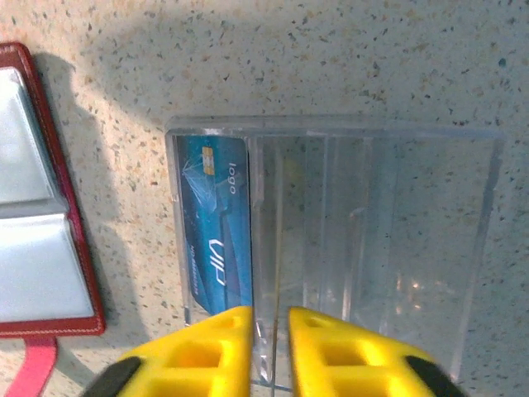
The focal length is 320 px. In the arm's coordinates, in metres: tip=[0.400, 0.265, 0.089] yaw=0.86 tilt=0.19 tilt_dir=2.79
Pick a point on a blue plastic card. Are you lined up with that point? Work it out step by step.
Blue plastic card: at (216, 223)
Where the gripper would land: (278, 231)
Offset right in the image ≈ -0.025 m
Offset up in the image ≈ 0.014 m
Image right, in the arm's axes = (cos(yaw), sin(yaw)) = (cos(0.86), sin(0.86)) = (0.652, 0.758)
Image up, in the arm's axes = (-sin(yaw), cos(yaw)) = (-0.758, 0.652)
Move = offset right × image right + offset up × image up = -0.025 × (0.652, 0.758) + 0.014 × (-0.758, 0.652) = (-0.027, -0.010) m
Goal = tip + move = (0.400, 0.265) + (-0.027, -0.010) = (0.373, 0.255) m
Length of the move = √((-0.027)² + (-0.010)²) = 0.029 m
Lined up (within 0.02 m)? 0.029 ≥ 0.02, so no
